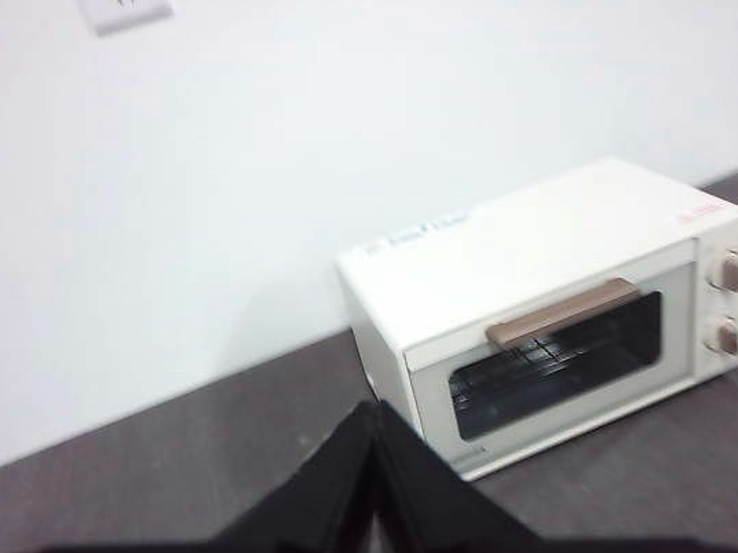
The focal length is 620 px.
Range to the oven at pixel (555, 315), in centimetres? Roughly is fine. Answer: 52 centimetres
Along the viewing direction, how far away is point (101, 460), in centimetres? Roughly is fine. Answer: 79 centimetres
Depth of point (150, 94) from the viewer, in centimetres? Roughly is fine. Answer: 72 centimetres
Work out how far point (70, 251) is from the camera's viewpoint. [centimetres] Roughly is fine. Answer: 76 centimetres
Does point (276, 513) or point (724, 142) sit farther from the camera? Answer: point (724, 142)
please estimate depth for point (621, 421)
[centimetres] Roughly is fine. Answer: 65 centimetres
